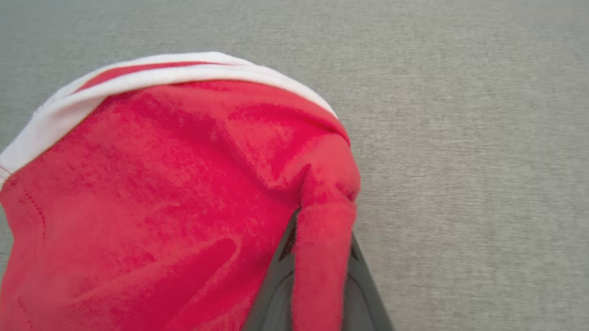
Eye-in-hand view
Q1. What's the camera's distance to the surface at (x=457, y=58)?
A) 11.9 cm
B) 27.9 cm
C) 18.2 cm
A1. C

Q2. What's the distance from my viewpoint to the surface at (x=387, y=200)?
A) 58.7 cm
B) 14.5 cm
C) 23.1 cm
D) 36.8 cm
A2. B

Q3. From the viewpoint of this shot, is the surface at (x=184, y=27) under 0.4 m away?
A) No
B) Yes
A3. B

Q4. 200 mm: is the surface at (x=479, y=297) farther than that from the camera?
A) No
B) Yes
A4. A

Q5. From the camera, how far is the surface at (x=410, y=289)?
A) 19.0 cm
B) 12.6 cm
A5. B

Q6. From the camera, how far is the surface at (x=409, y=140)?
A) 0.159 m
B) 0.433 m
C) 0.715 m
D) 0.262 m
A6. A

